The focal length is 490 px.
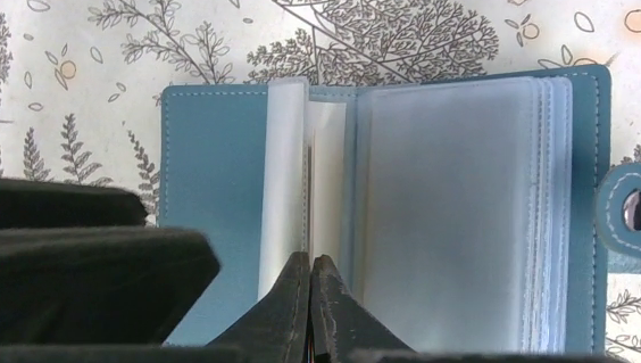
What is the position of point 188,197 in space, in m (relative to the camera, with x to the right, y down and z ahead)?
(-0.050, 0.006, 0.186)

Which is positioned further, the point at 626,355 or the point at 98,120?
the point at 98,120

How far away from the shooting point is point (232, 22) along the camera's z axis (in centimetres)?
19.7

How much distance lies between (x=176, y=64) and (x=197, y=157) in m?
0.04

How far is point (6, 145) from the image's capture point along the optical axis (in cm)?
20.9

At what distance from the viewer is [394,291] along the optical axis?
16.9cm

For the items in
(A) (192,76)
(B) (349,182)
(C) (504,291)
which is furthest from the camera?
(A) (192,76)

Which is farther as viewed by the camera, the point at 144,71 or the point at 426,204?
the point at 144,71

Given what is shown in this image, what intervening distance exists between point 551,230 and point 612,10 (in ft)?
0.28

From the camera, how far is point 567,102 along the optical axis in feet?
0.48

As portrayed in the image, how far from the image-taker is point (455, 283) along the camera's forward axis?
16.0cm

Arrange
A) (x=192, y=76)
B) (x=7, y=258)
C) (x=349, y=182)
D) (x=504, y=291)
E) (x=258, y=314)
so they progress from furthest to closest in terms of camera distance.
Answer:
(x=192, y=76) → (x=349, y=182) → (x=504, y=291) → (x=258, y=314) → (x=7, y=258)

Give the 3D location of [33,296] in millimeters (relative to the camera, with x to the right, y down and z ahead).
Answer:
(-44, 17, 73)

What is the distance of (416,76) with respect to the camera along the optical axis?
18.5 cm

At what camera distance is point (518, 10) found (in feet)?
0.59

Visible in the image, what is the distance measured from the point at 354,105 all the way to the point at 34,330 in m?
0.13

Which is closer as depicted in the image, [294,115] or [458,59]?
[294,115]

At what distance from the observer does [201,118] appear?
0.19 metres

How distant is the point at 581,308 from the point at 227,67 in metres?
0.15

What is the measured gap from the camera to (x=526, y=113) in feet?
0.50

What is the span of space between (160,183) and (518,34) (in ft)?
0.47

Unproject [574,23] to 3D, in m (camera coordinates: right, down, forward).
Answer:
(0.090, -0.056, 0.177)

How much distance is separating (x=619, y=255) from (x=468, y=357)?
0.11 metres
